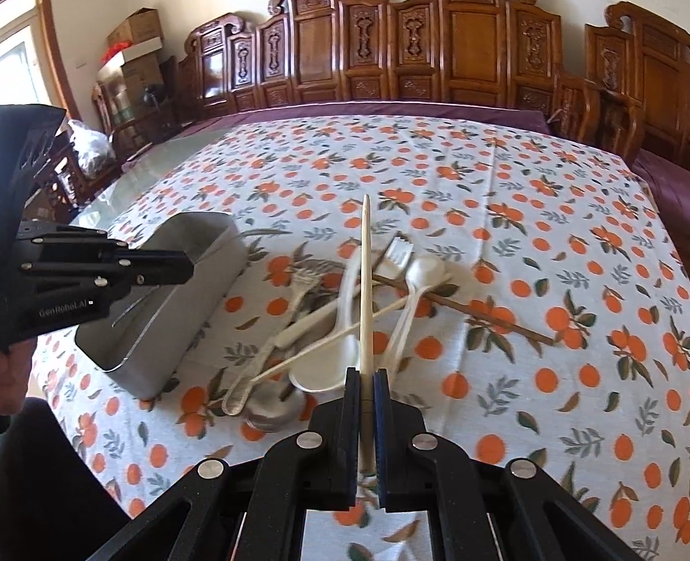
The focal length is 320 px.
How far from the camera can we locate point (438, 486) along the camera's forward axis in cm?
5.8

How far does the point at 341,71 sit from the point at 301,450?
4.902 feet

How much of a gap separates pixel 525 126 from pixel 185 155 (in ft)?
3.384

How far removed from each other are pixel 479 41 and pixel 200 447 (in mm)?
1405

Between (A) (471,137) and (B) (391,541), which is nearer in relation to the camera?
(B) (391,541)

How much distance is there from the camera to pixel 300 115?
116.1 cm

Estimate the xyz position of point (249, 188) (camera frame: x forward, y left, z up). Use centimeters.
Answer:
(48.2, 15.5, 14.9)

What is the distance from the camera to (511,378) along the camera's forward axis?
0.200m

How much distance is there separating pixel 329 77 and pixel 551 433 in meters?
1.509

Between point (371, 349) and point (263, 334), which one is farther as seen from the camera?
point (263, 334)

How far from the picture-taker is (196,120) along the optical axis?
1.694 metres

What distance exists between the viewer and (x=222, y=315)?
293 mm

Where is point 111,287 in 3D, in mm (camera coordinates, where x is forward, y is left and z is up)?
(127, 117, -1)

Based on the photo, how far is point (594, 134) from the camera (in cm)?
50.3

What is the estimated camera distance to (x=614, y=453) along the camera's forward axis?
13.6cm

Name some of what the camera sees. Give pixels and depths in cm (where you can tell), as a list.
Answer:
- pale chopstick (364,284)
- orange-print tablecloth (547,242): 29.3 cm

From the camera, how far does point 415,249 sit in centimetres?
31.2

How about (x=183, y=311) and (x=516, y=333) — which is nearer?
(x=516, y=333)
